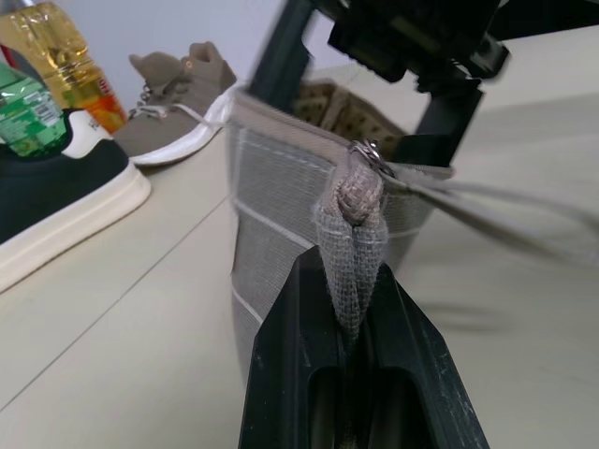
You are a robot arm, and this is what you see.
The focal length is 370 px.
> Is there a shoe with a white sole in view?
Yes, there is.
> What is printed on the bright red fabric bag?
The bag is grey, not red, with pale lines.
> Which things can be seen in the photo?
A grey fabric bag, shoes, bottles and black gripper parts.
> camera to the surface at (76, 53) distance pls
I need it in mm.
495 millimeters
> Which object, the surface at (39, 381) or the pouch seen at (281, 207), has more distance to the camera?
The surface at (39, 381)
